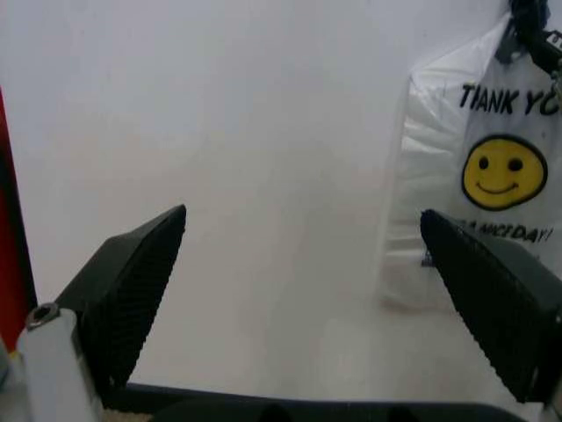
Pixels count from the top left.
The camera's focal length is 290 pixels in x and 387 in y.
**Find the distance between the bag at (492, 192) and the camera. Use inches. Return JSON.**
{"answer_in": 17.2}

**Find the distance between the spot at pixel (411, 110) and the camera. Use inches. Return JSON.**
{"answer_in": 16.3}

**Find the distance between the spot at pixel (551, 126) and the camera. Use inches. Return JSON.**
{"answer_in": 16.1}

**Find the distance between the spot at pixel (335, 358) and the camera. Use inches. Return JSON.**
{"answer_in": 20.8}

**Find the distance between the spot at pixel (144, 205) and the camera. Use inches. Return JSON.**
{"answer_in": 19.2}

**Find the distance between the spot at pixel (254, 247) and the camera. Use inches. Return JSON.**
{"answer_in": 19.3}

